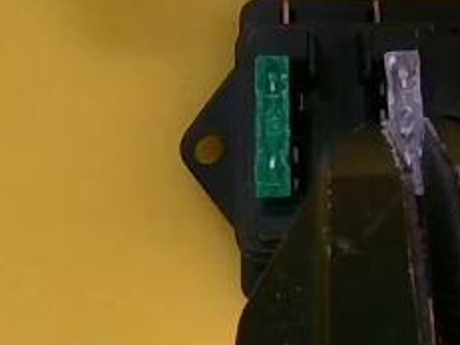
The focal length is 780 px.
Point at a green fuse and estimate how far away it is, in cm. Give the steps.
Pixel: (273, 176)
Endpoints: (273, 56), (273, 196)
Apparent size = 196 - 56 = 140 px
Actual size ≈ 2.0 cm
Depth = focal length · actual size / apparent size = 780 · 2.0 / 140 = 11.1 cm
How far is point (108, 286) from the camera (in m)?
0.134
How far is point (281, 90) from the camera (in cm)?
11.1
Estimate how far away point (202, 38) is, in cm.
14.2
